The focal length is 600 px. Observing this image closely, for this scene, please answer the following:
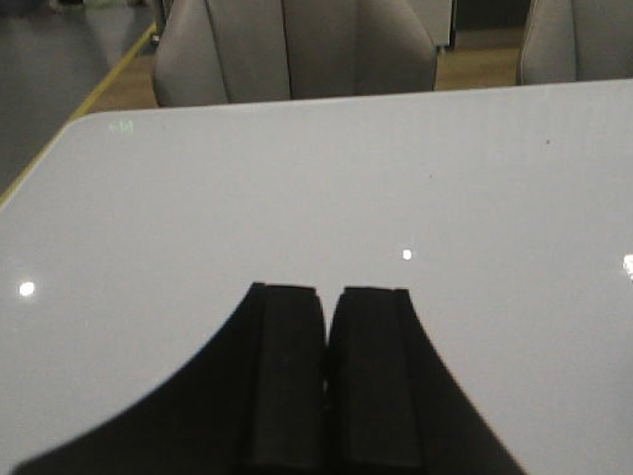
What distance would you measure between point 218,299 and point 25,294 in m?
0.169

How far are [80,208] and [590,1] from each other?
835mm

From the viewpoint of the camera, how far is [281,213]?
61.3cm

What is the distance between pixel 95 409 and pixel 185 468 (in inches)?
15.24

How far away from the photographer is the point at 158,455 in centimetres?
7.0

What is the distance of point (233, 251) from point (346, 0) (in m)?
0.647

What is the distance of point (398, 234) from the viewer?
567mm

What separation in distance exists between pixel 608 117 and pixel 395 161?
0.950 ft

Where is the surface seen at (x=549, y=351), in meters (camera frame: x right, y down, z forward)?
(0.165, 0.080, 0.433)

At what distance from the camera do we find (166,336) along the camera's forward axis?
47.4 cm

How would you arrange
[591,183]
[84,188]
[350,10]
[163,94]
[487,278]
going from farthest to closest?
[350,10] > [163,94] > [84,188] > [591,183] > [487,278]

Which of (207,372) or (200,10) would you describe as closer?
(207,372)

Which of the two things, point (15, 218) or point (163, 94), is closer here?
point (15, 218)

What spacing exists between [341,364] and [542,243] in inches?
19.32

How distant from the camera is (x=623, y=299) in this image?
47.2cm

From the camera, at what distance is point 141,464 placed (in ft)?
0.226

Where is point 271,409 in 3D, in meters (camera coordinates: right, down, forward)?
(-0.006, 0.023, 0.082)

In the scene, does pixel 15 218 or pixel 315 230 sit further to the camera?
pixel 15 218

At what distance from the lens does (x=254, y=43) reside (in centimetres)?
105.7

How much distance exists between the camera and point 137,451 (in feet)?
0.233

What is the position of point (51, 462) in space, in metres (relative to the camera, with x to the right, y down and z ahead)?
(-0.029, 0.024, 0.069)

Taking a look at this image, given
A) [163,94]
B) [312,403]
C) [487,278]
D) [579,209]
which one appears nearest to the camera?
[312,403]

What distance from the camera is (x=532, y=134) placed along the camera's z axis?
2.371 feet
